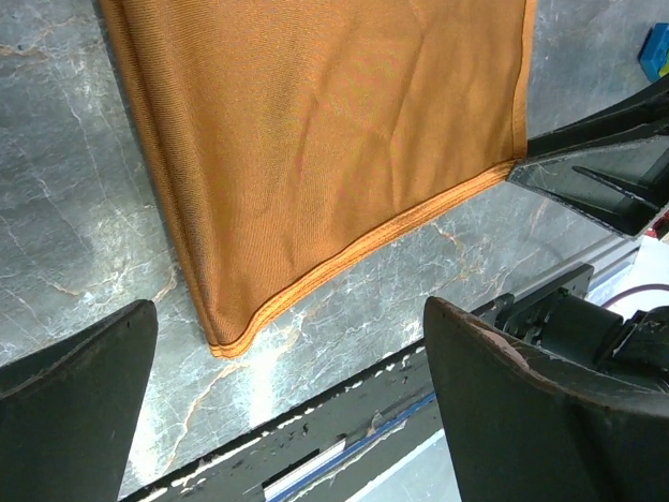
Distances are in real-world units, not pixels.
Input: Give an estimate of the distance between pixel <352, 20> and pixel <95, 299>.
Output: approximately 14.9 cm
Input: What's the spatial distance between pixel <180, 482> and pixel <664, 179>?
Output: approximately 30.6 cm
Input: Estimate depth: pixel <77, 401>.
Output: approximately 9.0 cm
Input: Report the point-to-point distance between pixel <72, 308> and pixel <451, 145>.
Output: approximately 21.2 cm
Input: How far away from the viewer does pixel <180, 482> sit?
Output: approximately 22.7 cm
